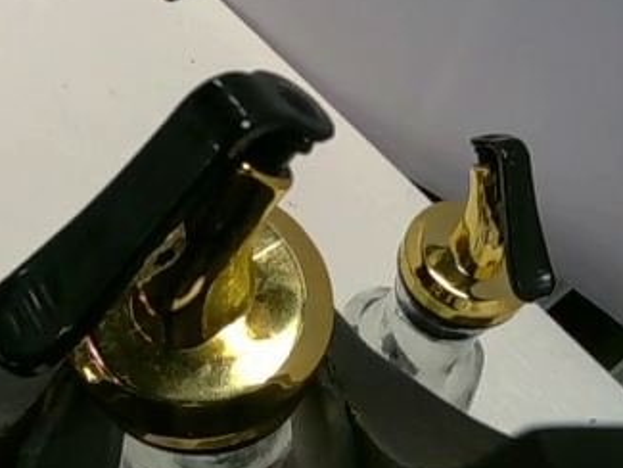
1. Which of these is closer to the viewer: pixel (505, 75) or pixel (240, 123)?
Pixel (240, 123)
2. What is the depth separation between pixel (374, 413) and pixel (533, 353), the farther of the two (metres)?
Around 0.402 m
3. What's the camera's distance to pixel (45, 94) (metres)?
Around 0.546 m
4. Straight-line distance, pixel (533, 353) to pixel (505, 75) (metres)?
Around 0.174 m
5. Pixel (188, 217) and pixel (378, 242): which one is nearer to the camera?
Pixel (188, 217)
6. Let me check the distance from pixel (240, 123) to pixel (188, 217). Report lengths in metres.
Around 0.014 m
